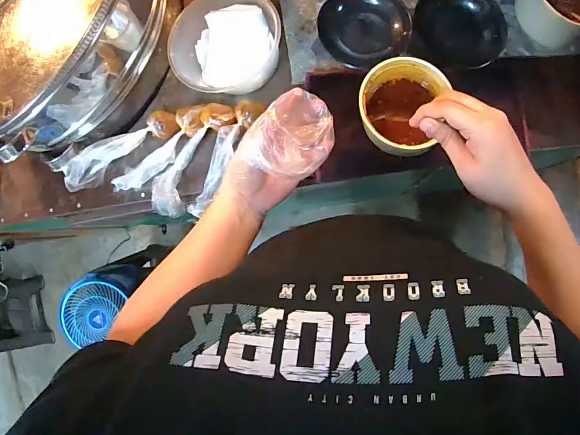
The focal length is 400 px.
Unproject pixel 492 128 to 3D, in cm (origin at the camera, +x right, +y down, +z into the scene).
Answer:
(16.5, -7.2, 28.6)

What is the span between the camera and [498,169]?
28.7 centimetres

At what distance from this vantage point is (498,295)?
211 millimetres

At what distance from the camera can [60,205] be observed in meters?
0.576

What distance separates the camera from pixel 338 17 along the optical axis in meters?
0.452

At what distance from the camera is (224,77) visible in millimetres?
500

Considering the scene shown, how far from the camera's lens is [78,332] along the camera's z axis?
2.831 ft

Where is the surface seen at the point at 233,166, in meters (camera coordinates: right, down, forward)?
(-0.060, -0.054, 0.414)

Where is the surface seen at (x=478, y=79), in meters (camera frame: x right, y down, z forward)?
(0.251, -0.182, 0.456)

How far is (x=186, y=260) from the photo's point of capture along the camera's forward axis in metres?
0.402

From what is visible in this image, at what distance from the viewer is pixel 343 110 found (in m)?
0.500

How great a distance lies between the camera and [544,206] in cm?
28.6
